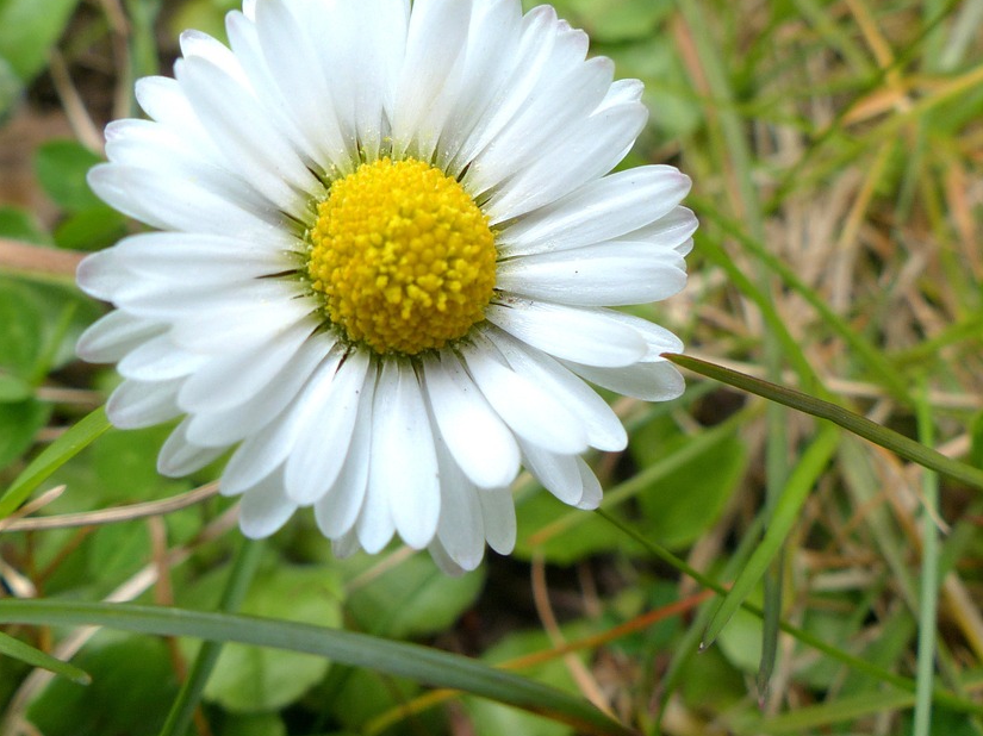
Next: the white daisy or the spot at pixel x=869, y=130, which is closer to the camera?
The white daisy.
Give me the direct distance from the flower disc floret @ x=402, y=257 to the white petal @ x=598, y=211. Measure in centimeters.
Around 0.8 centimeters.
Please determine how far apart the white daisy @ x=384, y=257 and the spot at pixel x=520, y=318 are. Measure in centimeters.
Around 0.6 centimeters.
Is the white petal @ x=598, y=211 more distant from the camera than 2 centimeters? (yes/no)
Yes.
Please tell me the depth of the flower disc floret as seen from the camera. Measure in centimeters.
Around 4.7 centimeters.
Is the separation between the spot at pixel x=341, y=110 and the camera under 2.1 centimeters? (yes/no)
No.
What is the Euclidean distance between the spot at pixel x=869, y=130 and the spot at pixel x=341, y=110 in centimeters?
Around 4.2 centimeters.
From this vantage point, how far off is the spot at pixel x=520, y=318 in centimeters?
Around 4.9 centimeters.
